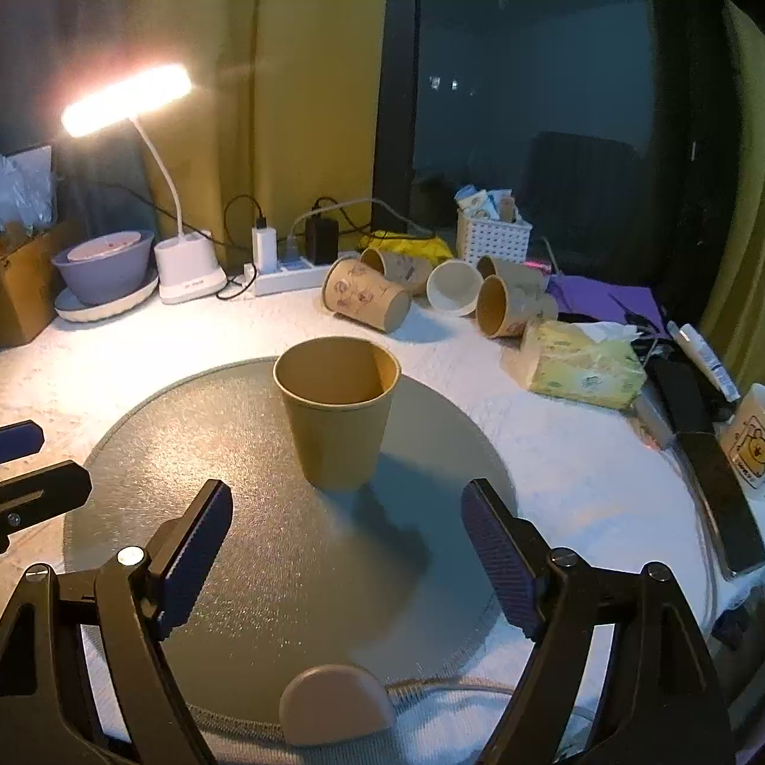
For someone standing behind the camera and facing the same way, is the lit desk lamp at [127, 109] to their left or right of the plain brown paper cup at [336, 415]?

left

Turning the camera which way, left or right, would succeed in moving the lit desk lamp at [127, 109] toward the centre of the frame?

left

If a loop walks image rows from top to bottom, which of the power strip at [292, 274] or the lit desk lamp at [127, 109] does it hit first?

the lit desk lamp

